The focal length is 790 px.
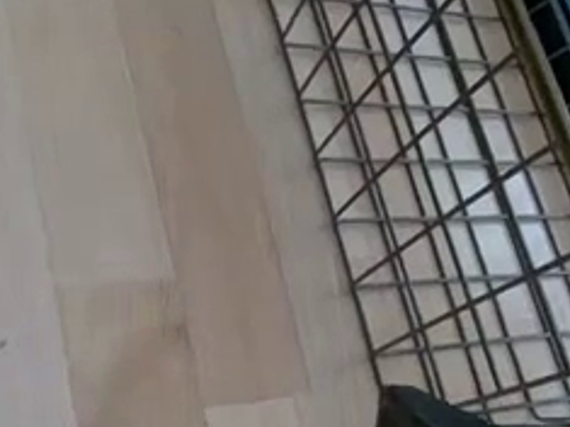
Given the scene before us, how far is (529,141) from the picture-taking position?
434 millimetres

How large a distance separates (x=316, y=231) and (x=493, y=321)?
92 mm

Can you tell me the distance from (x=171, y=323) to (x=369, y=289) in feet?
0.307

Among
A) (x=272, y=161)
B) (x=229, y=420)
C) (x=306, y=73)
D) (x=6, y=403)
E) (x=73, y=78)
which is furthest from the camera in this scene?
(x=306, y=73)

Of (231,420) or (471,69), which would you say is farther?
(471,69)

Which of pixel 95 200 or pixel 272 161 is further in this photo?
pixel 272 161

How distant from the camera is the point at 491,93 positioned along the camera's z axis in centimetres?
43.4

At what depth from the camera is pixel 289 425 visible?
0.939 feet

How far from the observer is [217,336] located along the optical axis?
0.285 m

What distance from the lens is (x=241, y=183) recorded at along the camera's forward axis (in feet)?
1.058

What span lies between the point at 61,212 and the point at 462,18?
0.261 m

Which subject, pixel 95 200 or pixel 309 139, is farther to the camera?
pixel 309 139

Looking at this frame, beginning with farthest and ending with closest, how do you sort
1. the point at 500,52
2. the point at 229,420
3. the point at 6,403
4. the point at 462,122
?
the point at 500,52
the point at 462,122
the point at 229,420
the point at 6,403

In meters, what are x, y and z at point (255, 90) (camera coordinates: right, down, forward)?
(-0.014, -0.051, 0.349)

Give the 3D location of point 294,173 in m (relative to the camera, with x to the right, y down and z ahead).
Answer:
(0.002, -0.016, 0.341)

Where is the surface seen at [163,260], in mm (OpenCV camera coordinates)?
(-44, 17, 286)

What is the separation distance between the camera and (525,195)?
414 mm

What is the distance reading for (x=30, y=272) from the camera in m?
0.254

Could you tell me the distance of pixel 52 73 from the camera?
0.294m

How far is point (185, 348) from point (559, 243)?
21.2 centimetres

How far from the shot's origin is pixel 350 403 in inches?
12.02

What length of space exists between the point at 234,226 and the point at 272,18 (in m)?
0.112

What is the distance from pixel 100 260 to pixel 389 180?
0.482ft
